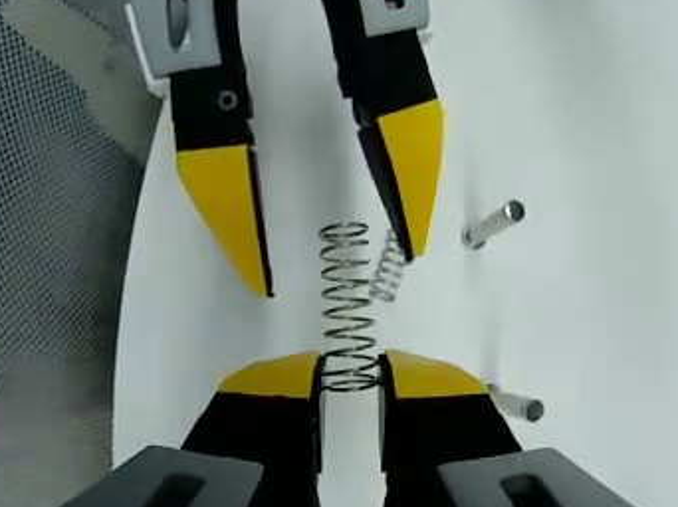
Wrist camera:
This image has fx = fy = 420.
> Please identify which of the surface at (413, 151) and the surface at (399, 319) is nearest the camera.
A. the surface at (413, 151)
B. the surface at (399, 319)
A
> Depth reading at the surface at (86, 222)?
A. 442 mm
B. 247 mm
B
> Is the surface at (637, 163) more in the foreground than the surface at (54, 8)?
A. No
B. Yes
A
